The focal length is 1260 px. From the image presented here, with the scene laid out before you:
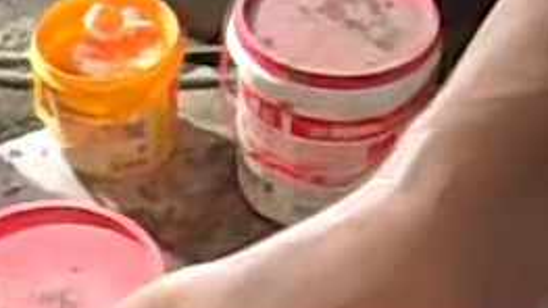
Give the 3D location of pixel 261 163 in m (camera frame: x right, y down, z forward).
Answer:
(-0.019, 0.014, 1.930)

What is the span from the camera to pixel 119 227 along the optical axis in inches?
62.36

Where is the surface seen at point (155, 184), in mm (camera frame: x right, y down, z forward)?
(-199, 51, 2102)

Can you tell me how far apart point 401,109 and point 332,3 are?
203 millimetres

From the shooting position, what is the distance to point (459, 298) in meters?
0.273

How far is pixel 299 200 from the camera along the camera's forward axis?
194.2 cm

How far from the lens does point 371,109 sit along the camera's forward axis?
1.842 m

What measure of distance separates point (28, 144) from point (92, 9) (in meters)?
0.302

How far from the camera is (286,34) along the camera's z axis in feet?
6.003

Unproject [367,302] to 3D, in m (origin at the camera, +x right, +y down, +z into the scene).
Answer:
(0.019, 0.030, 0.255)

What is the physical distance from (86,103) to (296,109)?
14.66 inches

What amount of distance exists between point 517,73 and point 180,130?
69.01 inches

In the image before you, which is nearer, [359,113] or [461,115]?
[461,115]

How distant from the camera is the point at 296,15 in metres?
1.893

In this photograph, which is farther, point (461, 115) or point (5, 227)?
point (5, 227)

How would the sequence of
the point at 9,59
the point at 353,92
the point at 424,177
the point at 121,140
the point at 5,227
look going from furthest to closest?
the point at 9,59
the point at 121,140
the point at 353,92
the point at 5,227
the point at 424,177

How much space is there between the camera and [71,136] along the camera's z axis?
2006 millimetres

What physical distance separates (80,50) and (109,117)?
0.116m

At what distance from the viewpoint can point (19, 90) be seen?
86.95 inches

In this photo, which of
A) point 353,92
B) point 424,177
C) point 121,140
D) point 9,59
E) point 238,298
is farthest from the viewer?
point 9,59

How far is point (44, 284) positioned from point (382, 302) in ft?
4.296

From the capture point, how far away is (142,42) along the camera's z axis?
6.619 ft

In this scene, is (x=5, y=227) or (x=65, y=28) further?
(x=65, y=28)
